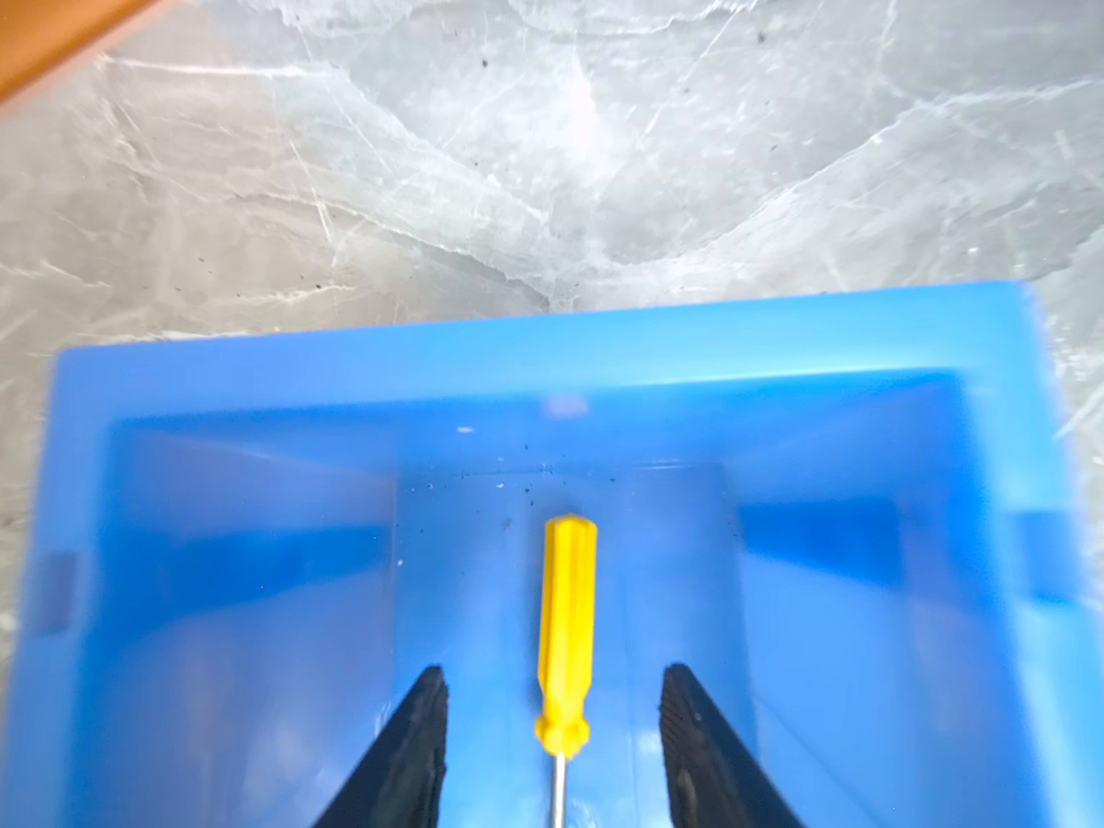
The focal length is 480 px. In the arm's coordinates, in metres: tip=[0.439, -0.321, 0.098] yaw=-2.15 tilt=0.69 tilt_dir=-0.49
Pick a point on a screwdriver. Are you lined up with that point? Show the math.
Screwdriver: at (570, 533)
Spot straight below the gripper: (569, 631)
Error right in the picture ≈ 0.000 m
Error up in the picture ≈ 0.029 m
Picture right, in the arm's axes = (cos(yaw), sin(yaw)) = (cos(-2.15), sin(-2.15)) = (-0.547, -0.837)
Picture up, in the arm's axes = (-sin(yaw), cos(yaw)) = (0.837, -0.547)
Move = error right · picture right + error up · picture up = 0.000 · (-0.547, -0.837) + 0.029 · (0.837, -0.547) = (0.024, -0.016) m
New position = tip + move = (0.439, -0.321) + (0.024, -0.016) = (0.463, -0.337) m
Distance to move = √(0.024² + (-0.016)²) = 0.029 m
Lined up (within 0.02 m)? 0.029 ≥ 0.02, so no
